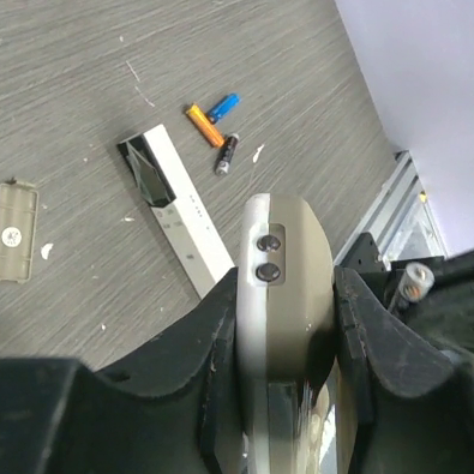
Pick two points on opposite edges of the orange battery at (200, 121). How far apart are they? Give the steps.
Physical size ≈ 4.3 cm
Edges: (189, 107), (221, 146)
Apparent size = sqrt((221 - 189)^2 + (146 - 107)^2) = 50 px
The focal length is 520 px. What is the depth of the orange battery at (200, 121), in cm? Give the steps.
Distance = focal length * physical size / apparent size = 520 * 4.3 / 50 = 44.7 cm
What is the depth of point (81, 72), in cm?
35.6
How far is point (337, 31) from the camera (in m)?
0.677
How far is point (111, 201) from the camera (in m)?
0.361
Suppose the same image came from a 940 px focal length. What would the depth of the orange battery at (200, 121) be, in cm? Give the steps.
Distance = focal length * physical size / apparent size = 940 * 4.3 / 50 = 80.8 cm
